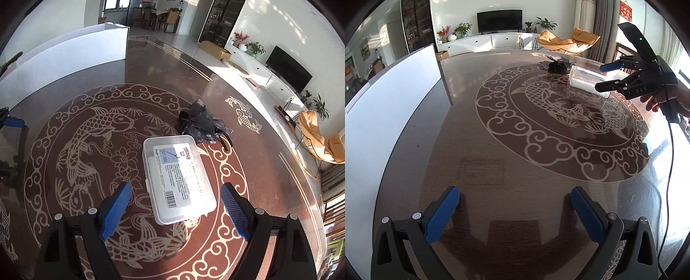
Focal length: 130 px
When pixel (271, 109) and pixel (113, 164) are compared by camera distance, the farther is pixel (271, 109).
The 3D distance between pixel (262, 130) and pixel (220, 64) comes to 93.0 inches.
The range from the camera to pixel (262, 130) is 9.9 inches.
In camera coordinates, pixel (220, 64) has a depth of 77.7 inches.
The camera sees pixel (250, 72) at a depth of 78.4 inches.
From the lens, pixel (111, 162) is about 5.5 inches away.
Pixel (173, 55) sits 14.2 inches from the camera.
